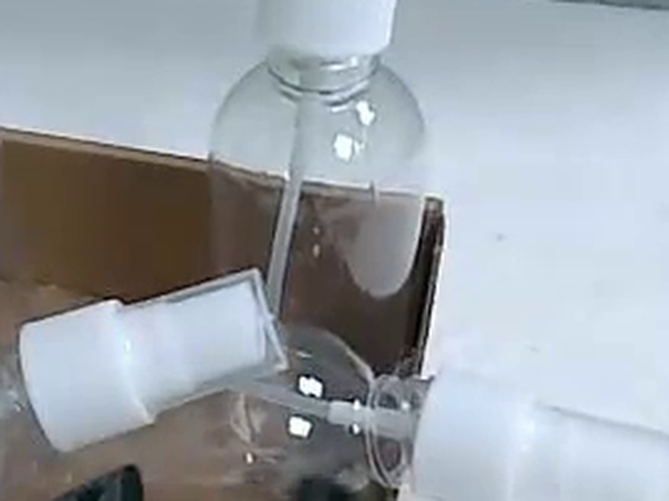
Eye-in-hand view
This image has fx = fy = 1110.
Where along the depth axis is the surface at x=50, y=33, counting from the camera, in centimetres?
Around 37.0cm
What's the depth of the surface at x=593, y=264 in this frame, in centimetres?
Around 31.2cm
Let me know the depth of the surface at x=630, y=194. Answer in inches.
Around 13.1in
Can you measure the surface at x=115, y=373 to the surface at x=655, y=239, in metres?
Around 0.188m
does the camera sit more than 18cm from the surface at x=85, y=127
Yes
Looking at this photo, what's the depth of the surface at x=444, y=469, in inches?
Around 7.6in
